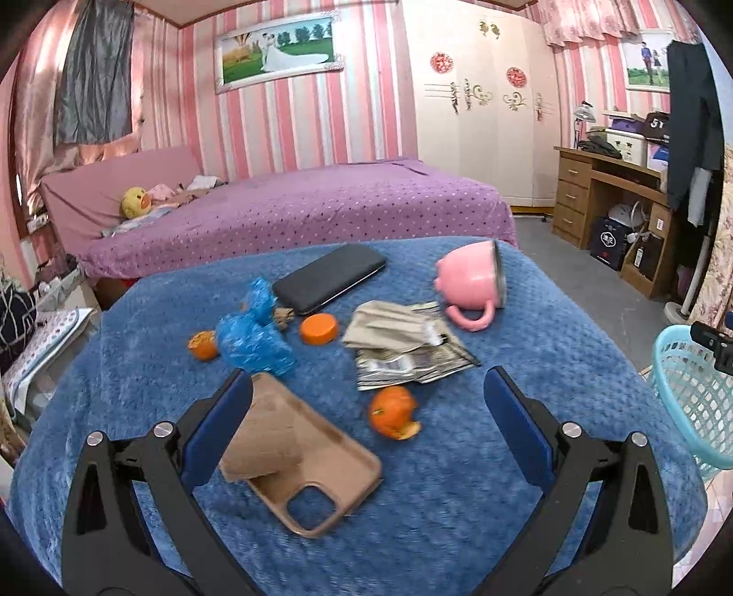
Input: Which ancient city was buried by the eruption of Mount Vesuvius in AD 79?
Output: Pompeii was buried by the eruption of Mount Vesuvius in AD 79.
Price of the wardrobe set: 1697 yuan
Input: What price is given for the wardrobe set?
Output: The wardrobe set is priced at 1697 yuan.
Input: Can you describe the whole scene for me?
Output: A two-fingered gripper is held over a surface covered in blue fabric, with a pink mug, a dark case, a blue plastic bag, a tan tray and other small items scattered on it. Behind it is a bedroom with a purple bed, pink striped wallpaper, a white wardrobe and a wooden desk.
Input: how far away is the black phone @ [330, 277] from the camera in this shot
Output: 36.8 centimetres
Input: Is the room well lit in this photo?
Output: Yes, the room is brightly lit and easy to see.
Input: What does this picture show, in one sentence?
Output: It shows a gripper above a blue cloth strewn with small household items, in a bedroom with pink striped walls.
